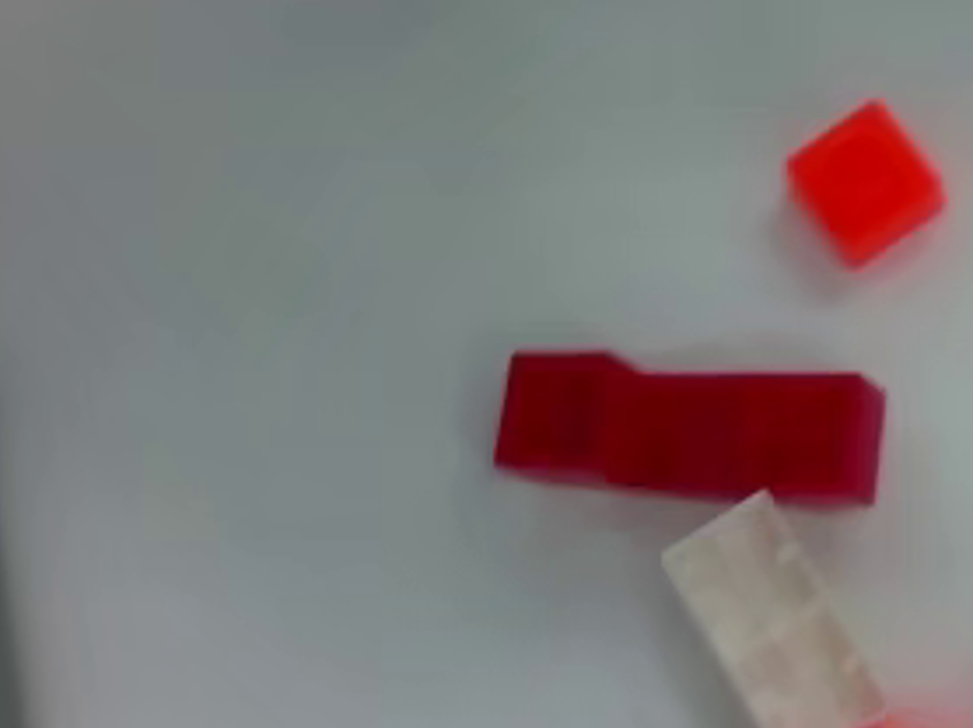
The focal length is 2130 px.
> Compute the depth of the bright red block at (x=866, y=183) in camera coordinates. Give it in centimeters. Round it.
About 28 centimeters.
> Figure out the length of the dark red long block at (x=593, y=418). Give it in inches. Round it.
About 2 inches.
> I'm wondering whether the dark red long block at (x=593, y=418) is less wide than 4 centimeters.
Yes.
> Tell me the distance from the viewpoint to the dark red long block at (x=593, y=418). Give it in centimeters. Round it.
About 27 centimeters.
